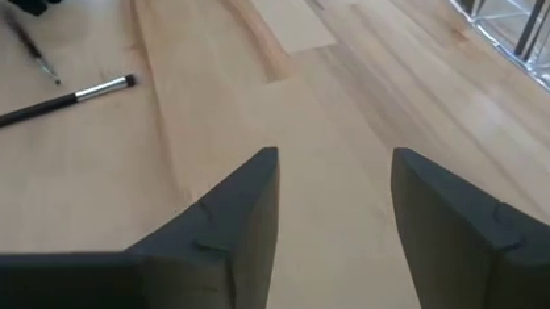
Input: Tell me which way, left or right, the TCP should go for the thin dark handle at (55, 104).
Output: Left.
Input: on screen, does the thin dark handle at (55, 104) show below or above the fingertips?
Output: Above.
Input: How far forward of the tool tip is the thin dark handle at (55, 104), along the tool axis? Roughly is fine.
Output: Approximately 0.14 m.
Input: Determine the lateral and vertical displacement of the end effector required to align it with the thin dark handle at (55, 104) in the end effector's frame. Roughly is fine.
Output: Left: 0.16 m / down: 0.04 m.
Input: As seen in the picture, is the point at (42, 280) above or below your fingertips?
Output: Below.
